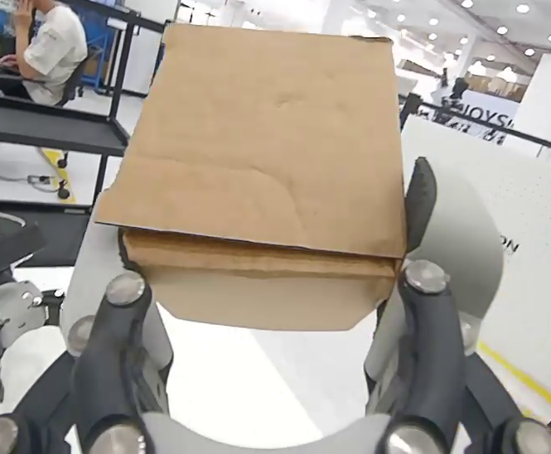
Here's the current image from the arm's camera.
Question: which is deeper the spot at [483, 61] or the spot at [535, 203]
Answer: spot at [483, 61]

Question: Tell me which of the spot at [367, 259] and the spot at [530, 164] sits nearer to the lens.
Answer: spot at [367, 259]

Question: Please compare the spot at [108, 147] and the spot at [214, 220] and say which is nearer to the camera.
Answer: spot at [214, 220]

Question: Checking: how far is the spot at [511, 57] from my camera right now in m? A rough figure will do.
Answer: 5.5

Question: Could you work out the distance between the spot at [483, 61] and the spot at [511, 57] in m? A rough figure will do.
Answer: 0.4

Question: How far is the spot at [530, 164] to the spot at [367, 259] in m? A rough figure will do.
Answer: 2.1

